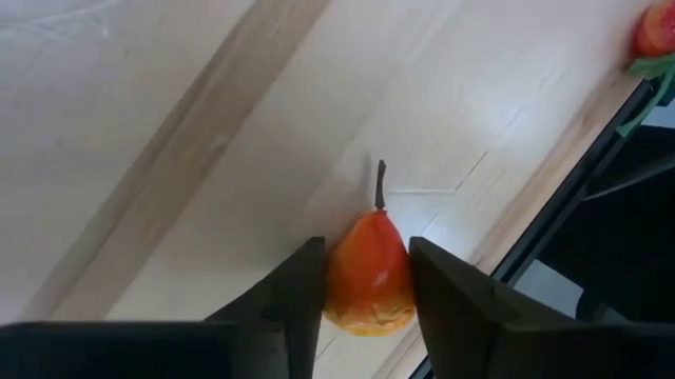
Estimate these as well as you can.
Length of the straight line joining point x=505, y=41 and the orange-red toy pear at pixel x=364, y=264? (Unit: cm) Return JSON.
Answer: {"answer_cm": 7.4}
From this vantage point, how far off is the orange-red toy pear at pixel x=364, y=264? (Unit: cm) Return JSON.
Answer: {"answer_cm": 9.1}
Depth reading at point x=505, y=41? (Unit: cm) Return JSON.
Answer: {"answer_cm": 9.6}
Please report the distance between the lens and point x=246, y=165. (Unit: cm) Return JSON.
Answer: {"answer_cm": 8.0}
